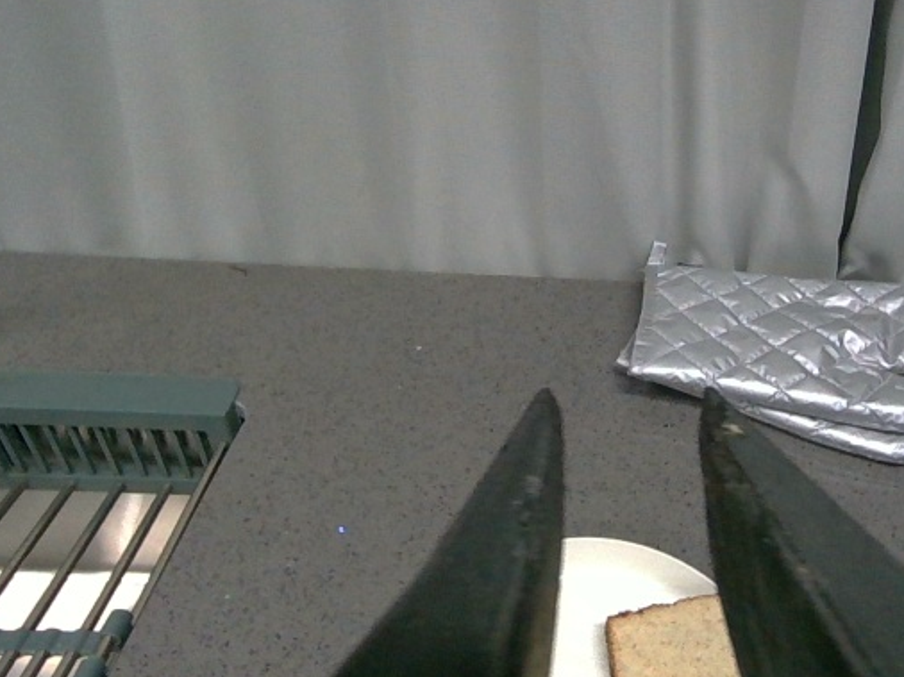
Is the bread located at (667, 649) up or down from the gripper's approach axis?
Down

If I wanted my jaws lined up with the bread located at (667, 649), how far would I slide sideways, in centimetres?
Right 4.6 centimetres

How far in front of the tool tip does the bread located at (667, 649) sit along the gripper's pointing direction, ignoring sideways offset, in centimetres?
12.6 centimetres

